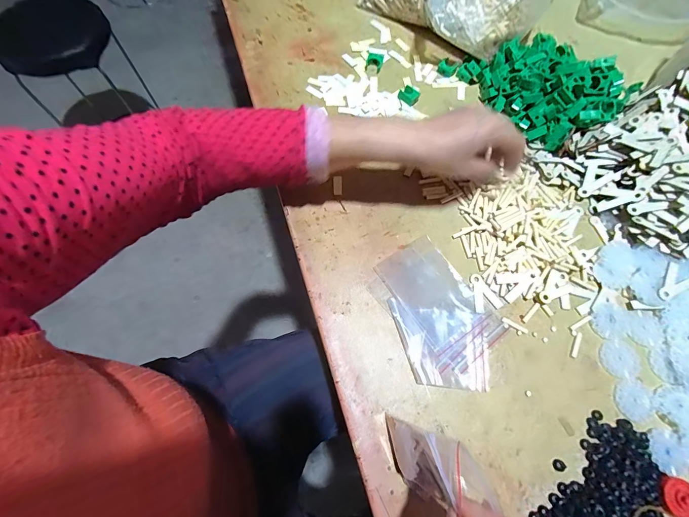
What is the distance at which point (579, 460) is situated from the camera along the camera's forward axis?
0.30 m

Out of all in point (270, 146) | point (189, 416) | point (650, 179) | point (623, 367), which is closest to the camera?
point (189, 416)

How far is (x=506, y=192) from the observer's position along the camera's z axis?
1.284ft

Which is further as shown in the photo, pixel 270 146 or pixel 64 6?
pixel 64 6

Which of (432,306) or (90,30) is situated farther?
(90,30)

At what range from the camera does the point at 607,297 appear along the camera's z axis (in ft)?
1.19

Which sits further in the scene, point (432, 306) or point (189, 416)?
point (432, 306)

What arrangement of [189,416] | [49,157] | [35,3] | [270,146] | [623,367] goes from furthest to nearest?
[35,3] > [623,367] > [270,146] > [189,416] > [49,157]

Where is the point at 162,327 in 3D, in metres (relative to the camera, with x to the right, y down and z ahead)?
(-0.573, 0.216, 0.992)

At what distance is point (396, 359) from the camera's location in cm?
33.1

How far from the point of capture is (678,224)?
0.36 meters

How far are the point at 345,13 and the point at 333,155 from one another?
36.4cm

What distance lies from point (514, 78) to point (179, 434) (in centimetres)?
56.3

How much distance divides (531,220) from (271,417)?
0.41m

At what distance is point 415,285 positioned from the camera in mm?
362

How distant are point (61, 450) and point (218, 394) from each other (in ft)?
0.77

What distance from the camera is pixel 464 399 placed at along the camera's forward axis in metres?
0.32

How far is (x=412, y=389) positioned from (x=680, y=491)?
0.833ft

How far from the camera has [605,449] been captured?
0.993 feet

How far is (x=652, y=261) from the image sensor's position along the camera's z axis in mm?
359

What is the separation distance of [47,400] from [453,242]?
0.38 m

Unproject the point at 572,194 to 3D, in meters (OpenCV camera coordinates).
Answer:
(0.298, -0.083, 0.412)

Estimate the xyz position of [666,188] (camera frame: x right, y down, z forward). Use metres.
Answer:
(0.373, -0.081, 0.366)
